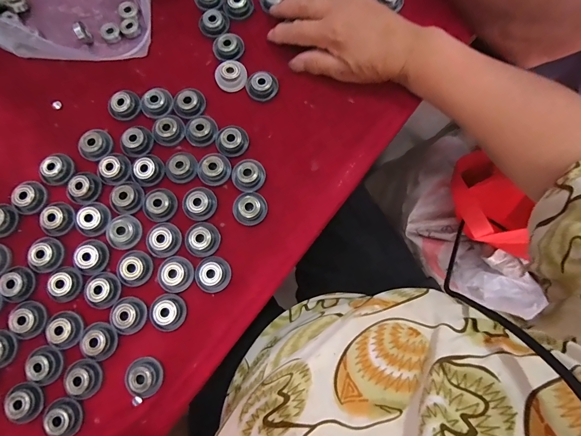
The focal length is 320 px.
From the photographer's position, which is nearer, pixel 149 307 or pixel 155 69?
pixel 149 307

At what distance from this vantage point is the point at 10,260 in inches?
12.42

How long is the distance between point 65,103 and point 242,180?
0.723 feet

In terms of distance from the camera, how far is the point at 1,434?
0.938ft

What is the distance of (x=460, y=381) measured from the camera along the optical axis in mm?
193

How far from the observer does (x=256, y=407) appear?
0.782ft

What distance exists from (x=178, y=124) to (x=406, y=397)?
0.314 meters

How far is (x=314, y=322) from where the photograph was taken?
0.316 m

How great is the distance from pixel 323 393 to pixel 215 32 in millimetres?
371

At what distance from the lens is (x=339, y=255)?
1.369ft

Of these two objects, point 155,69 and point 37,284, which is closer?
point 37,284

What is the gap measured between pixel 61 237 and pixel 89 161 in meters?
0.082

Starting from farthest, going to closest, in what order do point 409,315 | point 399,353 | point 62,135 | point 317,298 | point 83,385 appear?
point 317,298, point 62,135, point 83,385, point 409,315, point 399,353

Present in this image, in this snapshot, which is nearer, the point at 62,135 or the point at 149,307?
the point at 149,307

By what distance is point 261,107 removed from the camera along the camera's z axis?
1.137ft

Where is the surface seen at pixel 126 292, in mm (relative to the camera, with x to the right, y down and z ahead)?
(-156, 71, 306)

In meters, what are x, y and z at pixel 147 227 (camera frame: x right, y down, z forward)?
(-0.143, 0.010, 0.320)

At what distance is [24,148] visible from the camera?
0.345 metres

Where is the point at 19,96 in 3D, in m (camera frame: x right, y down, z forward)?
(-0.298, -0.134, 0.353)

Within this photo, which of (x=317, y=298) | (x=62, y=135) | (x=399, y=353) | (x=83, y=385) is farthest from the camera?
(x=317, y=298)

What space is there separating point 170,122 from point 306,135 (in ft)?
0.467

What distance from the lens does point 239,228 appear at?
0.319 m

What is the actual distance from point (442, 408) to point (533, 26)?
352 mm
